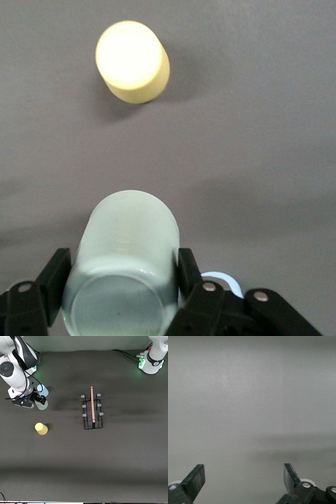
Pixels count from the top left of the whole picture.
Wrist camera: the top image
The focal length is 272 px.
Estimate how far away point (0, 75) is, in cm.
32.2
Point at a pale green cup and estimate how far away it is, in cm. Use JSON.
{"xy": [124, 237], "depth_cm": 14.0}
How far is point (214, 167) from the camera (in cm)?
33.0
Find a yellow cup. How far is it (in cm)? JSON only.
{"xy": [132, 61], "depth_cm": 22.9}
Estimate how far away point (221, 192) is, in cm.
33.6
